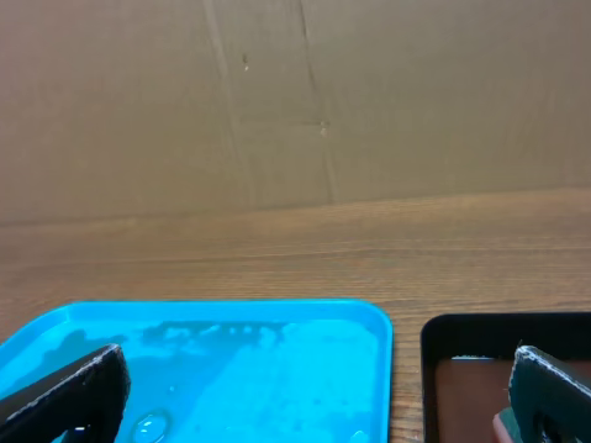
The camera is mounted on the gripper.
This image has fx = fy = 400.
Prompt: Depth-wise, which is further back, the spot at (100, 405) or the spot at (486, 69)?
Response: That's the spot at (486, 69).

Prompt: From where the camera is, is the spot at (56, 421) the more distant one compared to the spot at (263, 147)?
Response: No

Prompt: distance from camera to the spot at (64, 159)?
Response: It's roughly 782 mm from the lens.

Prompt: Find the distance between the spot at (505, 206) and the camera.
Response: I'd estimate 526 mm.

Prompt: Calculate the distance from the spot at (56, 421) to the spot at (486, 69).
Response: ~578 mm

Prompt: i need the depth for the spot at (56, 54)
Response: It's 688 mm away.

